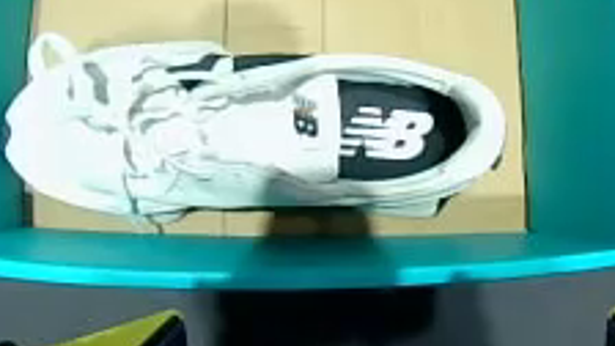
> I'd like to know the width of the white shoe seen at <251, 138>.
7.5 cm
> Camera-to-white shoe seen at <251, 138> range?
28.0 cm
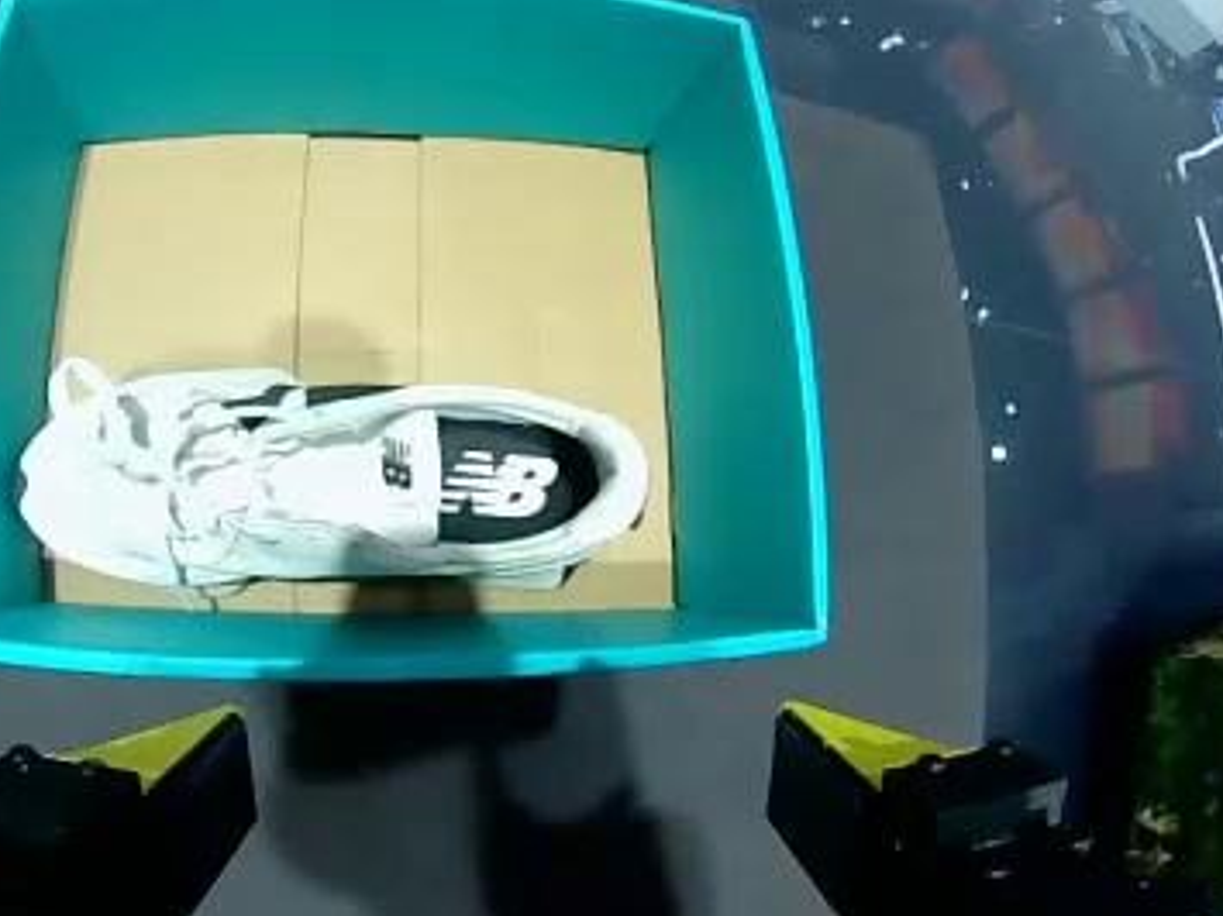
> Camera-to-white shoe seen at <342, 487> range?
28.0 cm
